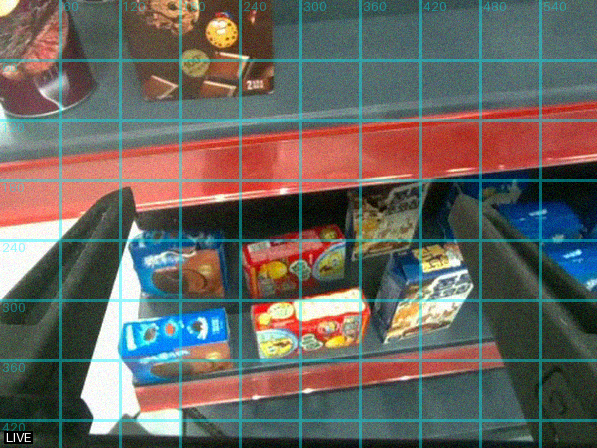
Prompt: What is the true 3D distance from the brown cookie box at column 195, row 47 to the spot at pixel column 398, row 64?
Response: Looks like 145 mm.

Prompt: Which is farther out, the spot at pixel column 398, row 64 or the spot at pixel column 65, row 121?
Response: The farther one is the spot at pixel column 398, row 64.

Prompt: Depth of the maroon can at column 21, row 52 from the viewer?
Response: About 219 mm from the camera.

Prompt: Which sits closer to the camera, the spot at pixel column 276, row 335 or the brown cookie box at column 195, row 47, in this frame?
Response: The brown cookie box at column 195, row 47 sits closer.

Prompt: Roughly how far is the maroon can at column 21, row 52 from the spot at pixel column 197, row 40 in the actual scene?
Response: Estimated: 101 mm.

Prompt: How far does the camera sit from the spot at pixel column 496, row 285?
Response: Roughly 110 mm from the viewpoint.

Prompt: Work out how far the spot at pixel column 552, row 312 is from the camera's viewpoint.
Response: 89 mm, roughly.

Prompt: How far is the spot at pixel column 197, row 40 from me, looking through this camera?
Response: It's about 242 mm away.

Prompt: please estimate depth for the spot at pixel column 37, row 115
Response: Around 246 mm.

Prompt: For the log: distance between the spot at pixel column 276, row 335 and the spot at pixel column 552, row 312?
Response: It comes to 447 mm.

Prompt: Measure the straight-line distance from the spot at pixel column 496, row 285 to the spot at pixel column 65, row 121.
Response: Approximately 256 mm.

